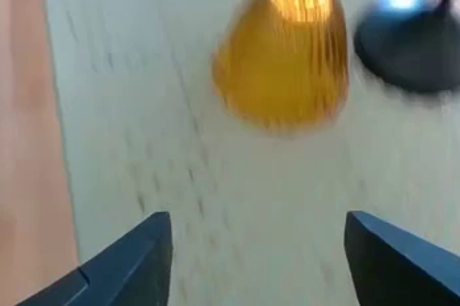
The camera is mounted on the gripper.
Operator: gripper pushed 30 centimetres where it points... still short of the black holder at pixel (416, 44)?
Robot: No.
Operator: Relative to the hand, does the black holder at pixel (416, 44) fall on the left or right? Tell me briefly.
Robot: Hmm, right.
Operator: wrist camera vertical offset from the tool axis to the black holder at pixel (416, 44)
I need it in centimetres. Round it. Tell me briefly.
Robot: The black holder at pixel (416, 44) is 4 centimetres up.
